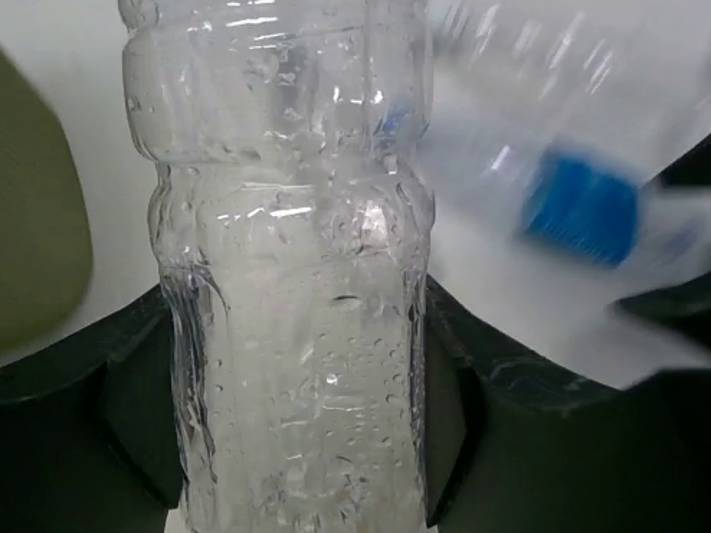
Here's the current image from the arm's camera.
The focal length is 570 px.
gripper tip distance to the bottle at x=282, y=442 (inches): 1.6
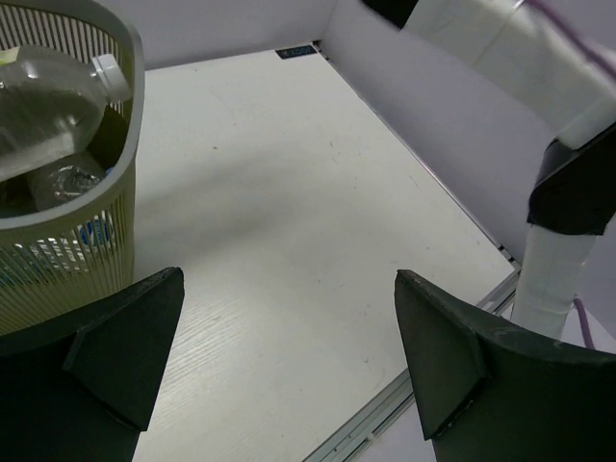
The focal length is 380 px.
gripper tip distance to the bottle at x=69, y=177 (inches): 10.4
